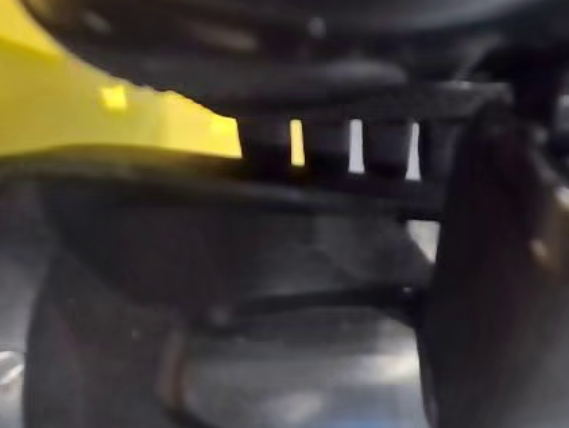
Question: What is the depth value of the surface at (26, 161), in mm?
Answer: 104

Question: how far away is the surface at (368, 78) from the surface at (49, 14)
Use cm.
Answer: 5

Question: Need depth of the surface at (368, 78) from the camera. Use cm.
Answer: 6

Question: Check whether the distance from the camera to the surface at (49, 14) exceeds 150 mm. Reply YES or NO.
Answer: NO

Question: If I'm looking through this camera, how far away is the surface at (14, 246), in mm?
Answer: 120

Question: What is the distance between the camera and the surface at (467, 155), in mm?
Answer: 58

